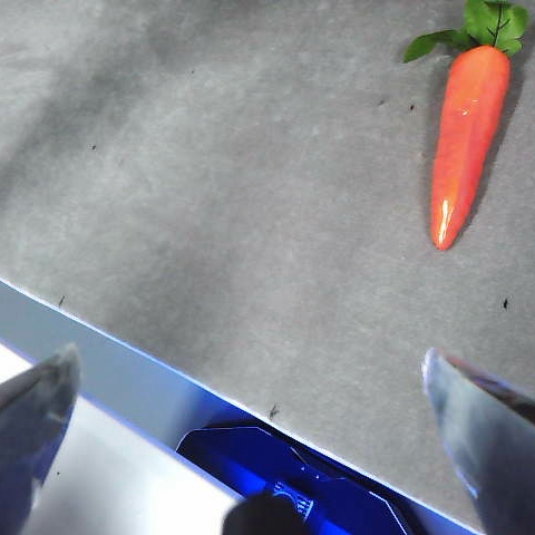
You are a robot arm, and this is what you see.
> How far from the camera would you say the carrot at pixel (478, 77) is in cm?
33.3 cm
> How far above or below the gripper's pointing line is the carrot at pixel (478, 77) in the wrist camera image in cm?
Up: 6.8 cm
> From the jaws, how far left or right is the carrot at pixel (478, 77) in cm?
Right: 14.7 cm
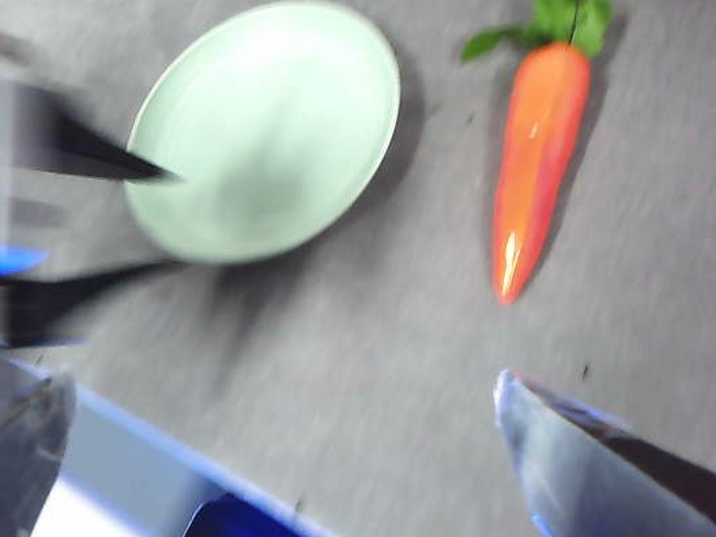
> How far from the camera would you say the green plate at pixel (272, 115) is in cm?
44.7 cm
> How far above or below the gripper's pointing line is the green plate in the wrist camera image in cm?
Up: 1.5 cm
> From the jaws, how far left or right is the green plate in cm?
Left: 1.3 cm
